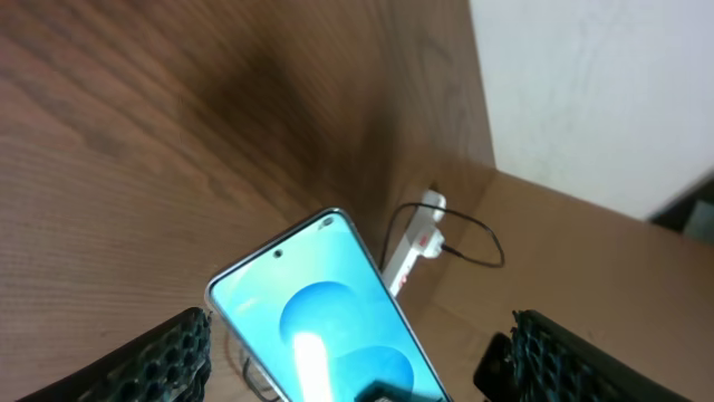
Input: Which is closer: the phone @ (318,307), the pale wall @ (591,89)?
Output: The phone
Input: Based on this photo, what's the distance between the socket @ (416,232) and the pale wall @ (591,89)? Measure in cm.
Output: 33.1 centimeters
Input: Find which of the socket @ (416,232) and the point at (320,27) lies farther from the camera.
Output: The socket @ (416,232)
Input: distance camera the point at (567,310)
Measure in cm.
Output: 85.7 centimeters
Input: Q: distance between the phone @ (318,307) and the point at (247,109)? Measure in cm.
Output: 15.5 centimeters
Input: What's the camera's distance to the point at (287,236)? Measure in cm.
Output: 15.8 centimeters
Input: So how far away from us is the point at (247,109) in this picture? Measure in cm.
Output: 25.4 centimeters
